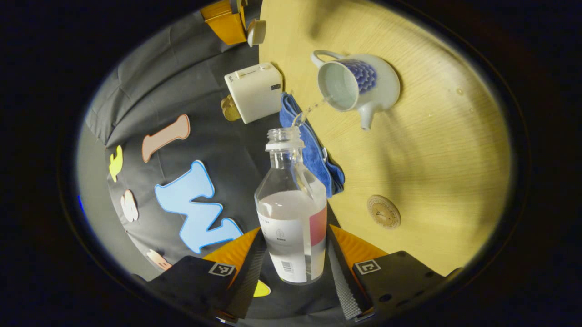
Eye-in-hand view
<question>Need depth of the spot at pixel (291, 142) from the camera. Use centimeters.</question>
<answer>Approximately 10.3 cm</answer>
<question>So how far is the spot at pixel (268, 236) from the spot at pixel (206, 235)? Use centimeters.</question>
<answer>Approximately 49.5 cm</answer>
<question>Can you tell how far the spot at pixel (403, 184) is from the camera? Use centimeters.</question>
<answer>Approximately 16.1 cm</answer>
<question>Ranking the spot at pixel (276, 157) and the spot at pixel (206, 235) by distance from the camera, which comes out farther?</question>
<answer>The spot at pixel (206, 235)</answer>
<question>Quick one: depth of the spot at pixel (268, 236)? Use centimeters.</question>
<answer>Approximately 9.8 cm</answer>
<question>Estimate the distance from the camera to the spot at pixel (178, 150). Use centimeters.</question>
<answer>Approximately 46.2 cm</answer>
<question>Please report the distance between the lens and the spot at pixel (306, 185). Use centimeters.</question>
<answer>Approximately 9.8 cm</answer>
